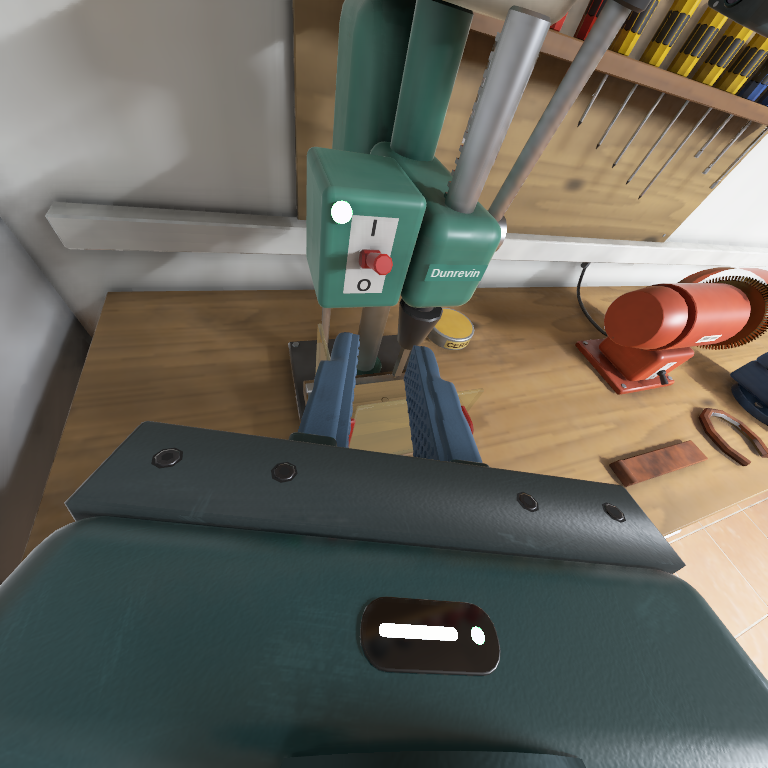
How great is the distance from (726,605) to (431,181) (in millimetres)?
2089

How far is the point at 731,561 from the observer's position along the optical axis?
1430mm

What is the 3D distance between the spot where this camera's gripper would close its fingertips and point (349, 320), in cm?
48.9

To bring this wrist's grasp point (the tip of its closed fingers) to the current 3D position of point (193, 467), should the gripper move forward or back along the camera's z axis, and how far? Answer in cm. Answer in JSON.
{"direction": "back", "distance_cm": 9.7}

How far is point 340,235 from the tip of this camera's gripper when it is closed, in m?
0.091

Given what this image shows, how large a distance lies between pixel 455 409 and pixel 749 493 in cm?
80.8

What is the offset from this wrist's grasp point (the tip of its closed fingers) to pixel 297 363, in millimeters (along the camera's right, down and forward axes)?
(-139, -20, 339)

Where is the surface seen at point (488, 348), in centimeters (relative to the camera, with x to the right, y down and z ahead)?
(22.5, -7.7, 65.8)

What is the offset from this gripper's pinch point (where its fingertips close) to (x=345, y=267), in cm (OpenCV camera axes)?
(-2.6, -6.6, 5.6)

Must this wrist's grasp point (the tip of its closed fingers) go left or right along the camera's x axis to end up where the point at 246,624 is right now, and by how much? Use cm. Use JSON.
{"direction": "left", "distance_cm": 1.6}

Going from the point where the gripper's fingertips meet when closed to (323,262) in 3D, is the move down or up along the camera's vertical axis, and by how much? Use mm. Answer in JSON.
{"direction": "up", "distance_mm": 67}

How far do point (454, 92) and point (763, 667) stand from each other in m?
2.178

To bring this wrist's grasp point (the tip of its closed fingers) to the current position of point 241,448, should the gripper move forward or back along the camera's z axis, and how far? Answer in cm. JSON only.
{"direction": "back", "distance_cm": 9.2}

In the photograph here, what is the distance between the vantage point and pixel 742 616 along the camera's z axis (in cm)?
128.5

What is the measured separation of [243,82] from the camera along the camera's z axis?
38.9 centimetres

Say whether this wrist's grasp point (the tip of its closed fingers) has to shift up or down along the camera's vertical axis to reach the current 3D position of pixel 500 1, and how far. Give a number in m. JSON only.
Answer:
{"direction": "up", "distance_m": 0.188}

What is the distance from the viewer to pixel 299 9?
0.346 meters

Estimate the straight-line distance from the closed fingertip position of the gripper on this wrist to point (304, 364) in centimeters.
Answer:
36.4

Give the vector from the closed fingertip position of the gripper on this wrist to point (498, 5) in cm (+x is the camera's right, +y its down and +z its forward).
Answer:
(6.2, -18.9, 1.1)

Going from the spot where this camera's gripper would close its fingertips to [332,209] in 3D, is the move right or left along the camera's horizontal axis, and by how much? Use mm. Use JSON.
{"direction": "left", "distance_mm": 28}
